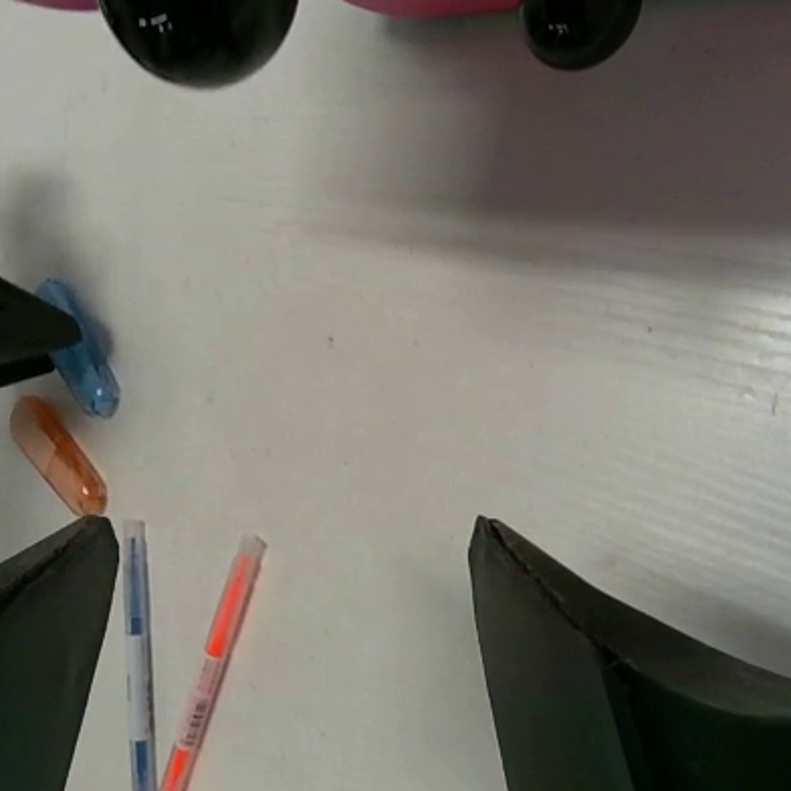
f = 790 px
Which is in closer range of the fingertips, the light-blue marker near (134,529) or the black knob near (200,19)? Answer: The black knob
